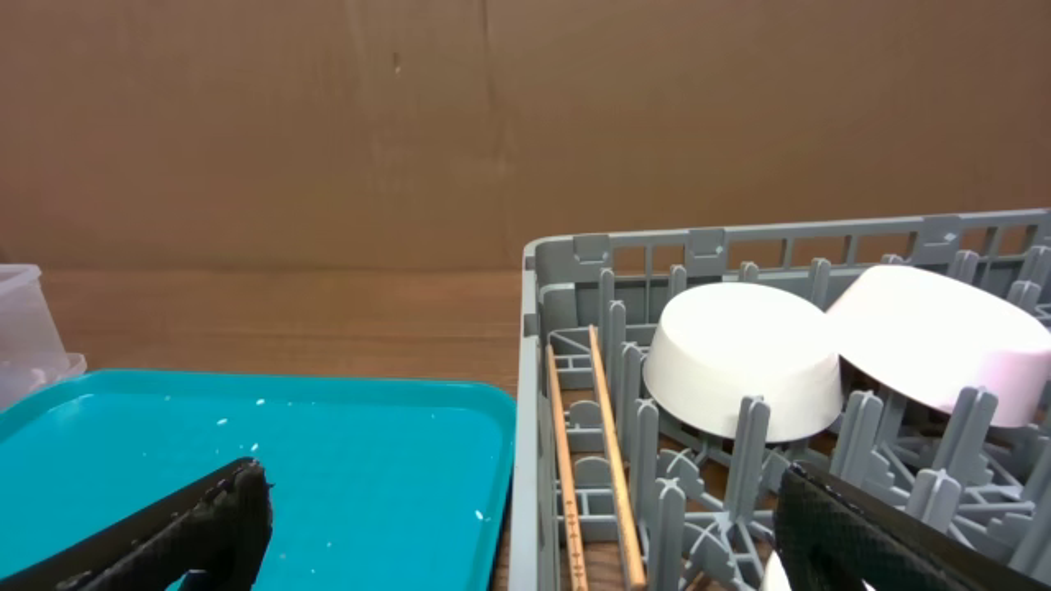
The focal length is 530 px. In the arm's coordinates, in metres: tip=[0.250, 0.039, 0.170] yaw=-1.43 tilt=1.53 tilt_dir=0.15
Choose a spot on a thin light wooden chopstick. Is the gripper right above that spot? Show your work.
Thin light wooden chopstick: pixel (626, 519)
Where the gripper would land: below the image
Offset right in the image ≈ 0.042 m
Offset up in the image ≈ 0.115 m
Image right, in the arm's axes = (cos(yaw), sin(yaw)) = (cos(-1.43), sin(-1.43)) = (0.140, -0.990)
Image up, in the arm's axes = (-sin(yaw), cos(yaw)) = (0.990, 0.140)
Move = offset right × image right + offset up × image up = 0.042 × (0.140, -0.990) + 0.115 × (0.990, 0.140) = (0.120, -0.025) m
Target = tip + move = (0.250, 0.039) + (0.120, -0.025) = (0.370, 0.014) m
Length of the move = √(0.120² + (-0.025)²) = 0.123 m
Lined up (within 0.02 m)? 0.123 ≥ 0.02, so no
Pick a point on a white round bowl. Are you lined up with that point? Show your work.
White round bowl: pixel (743, 339)
Where the gripper would land: below the image
Offset right in the image ≈ 0.116 m
Offset up in the image ≈ 0.186 m
Image right, in the arm's axes = (cos(yaw), sin(yaw)) = (cos(-1.43), sin(-1.43)) = (0.140, -0.990)
Image up, in the arm's axes = (-sin(yaw), cos(yaw)) = (0.990, 0.140)
Move = offset right × image right + offset up × image up = 0.116 × (0.140, -0.990) + 0.186 × (0.990, 0.140) = (0.200, -0.089) m
Target = tip + move = (0.250, 0.039) + (0.200, -0.089) = (0.450, -0.050) m
Length of the move = √(0.200² + (-0.089)²) = 0.219 m
Lined up (within 0.02 m)? 0.219 ≥ 0.02, so no
